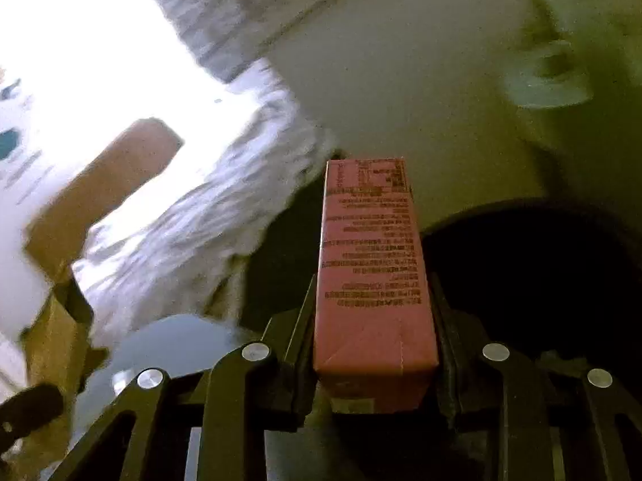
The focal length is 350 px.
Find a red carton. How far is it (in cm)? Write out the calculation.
Location: (374, 278)
Opposite edges: (317, 285), (428, 285)
Apparent span = 428 − 317 = 111 px
Actual span ≈ 2.9 cm
Distance = focal length × actual span / apparent span = 350 × 2.9 / 111 = 9.1 cm
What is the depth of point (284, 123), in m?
1.137
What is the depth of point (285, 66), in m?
0.483
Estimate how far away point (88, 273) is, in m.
1.573
